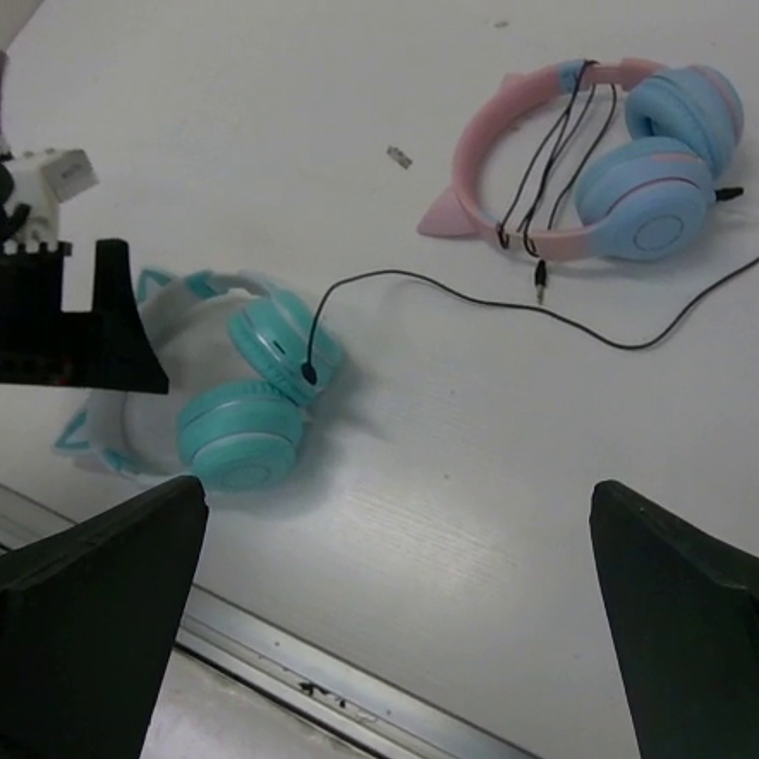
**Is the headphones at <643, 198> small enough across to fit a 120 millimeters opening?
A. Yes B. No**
B.

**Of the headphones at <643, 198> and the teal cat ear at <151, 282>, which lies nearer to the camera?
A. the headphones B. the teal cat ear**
A.

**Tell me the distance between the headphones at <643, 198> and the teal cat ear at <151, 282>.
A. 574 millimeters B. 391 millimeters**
B.

